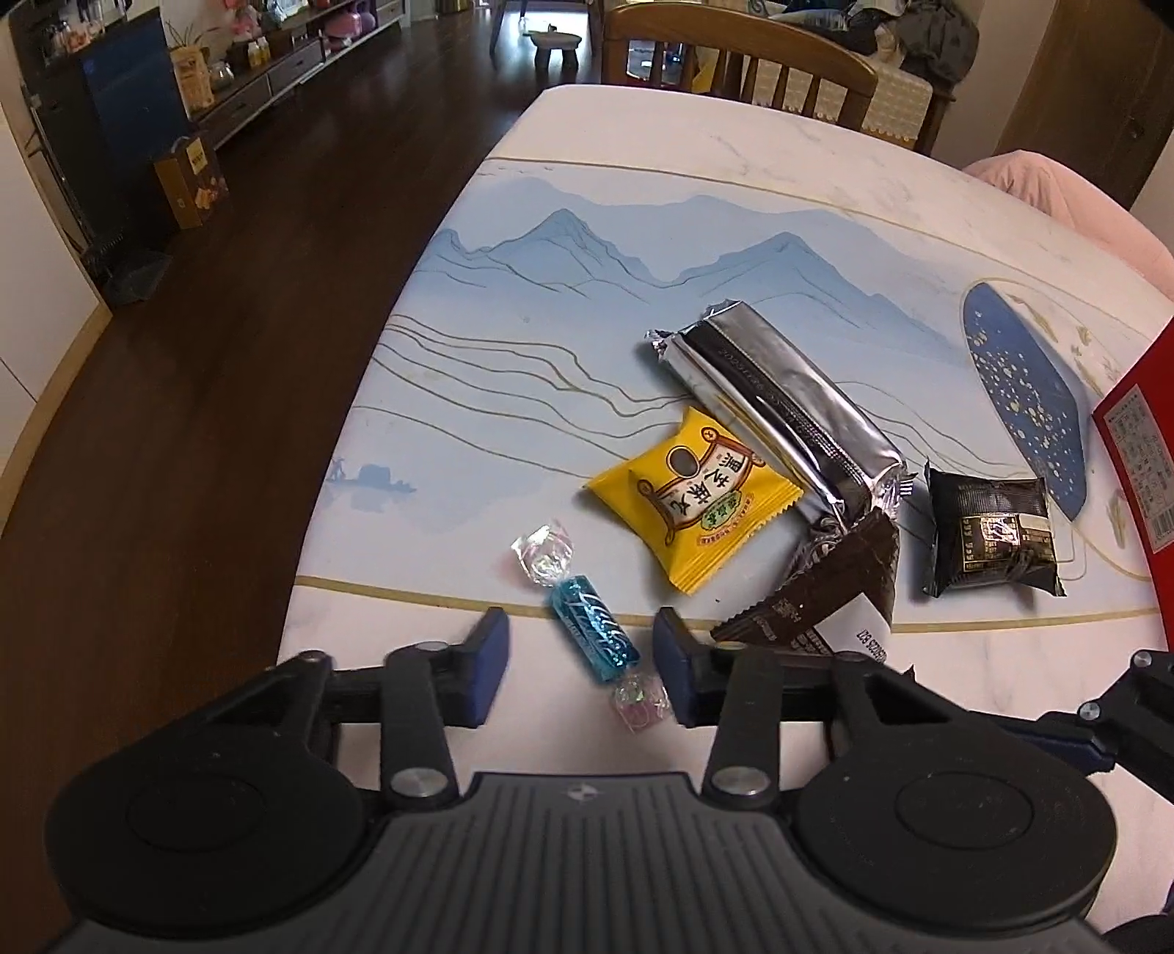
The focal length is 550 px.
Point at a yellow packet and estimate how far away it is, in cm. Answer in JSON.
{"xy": [695, 494], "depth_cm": 17.2}
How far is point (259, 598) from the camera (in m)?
0.891
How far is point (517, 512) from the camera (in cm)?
19.2
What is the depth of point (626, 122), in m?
0.359
